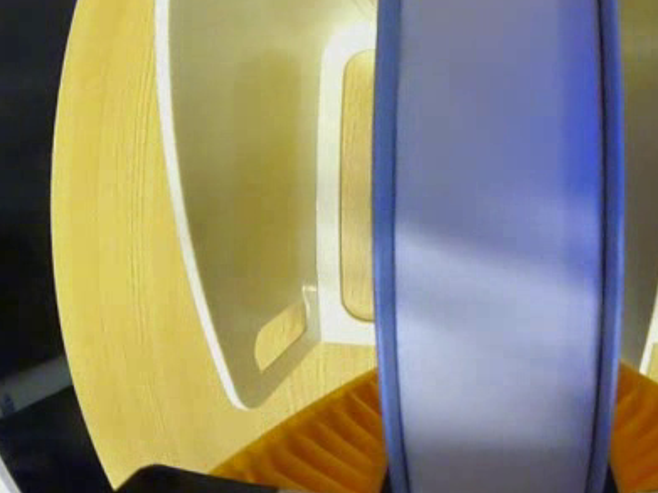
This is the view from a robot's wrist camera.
The nearer to the camera, of the light wood-grain table at pixel (116, 197) and the book at pixel (497, 265), is the book.
In this image, the depth of the spot at (581, 337) is roughly 8.9 centimeters.
From the viewpoint of this photo, the spot at (211, 429) is 37.6 centimeters away.
From the viewpoint of this photo, the spot at (317, 58) is 27.6 centimeters away.
Along the camera's viewing axis, the spot at (221, 259) is 20.0 centimeters out.
The estimated depth of the spot at (559, 421) from the camera is 9.2 centimeters.
The distance separating the book at pixel (497, 265) and the spot at (221, 259) is roughly 12.9 centimeters.
